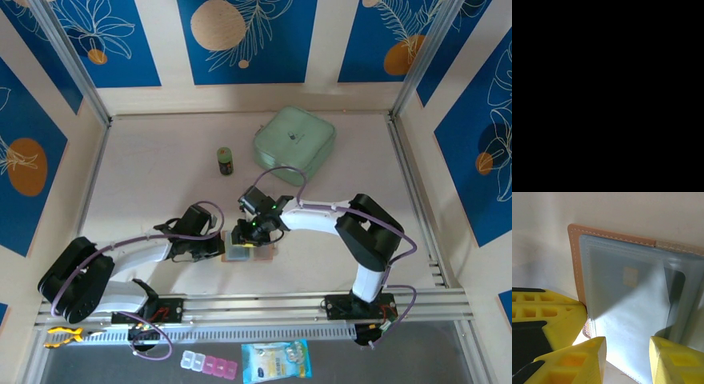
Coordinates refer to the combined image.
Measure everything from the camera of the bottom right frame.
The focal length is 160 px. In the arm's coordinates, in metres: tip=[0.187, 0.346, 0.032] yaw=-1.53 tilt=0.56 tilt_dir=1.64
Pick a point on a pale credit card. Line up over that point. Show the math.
Pale credit card: pixel (630, 277)
Spot straight below the gripper: (634, 335)
Offset right in the image ≈ -0.002 m
Offset up in the image ≈ 0.040 m
Image right, in the arm's axes = (cos(yaw), sin(yaw)) = (cos(-1.53), sin(-1.53)) = (0.041, -0.999)
Image up, in the arm's axes = (-sin(yaw), cos(yaw)) = (0.999, 0.041)
Move = offset right · image right + offset up · image up = -0.002 · (0.041, -0.999) + 0.040 · (0.999, 0.041) = (0.040, 0.004) m
New position = tip + move = (0.187, 0.346) + (0.040, 0.004) = (0.227, 0.350) m
Length of the move = √(0.040² + 0.004²) = 0.040 m
Lined up to begin with (within 0.02 m)? 0.040 ≥ 0.02, so no
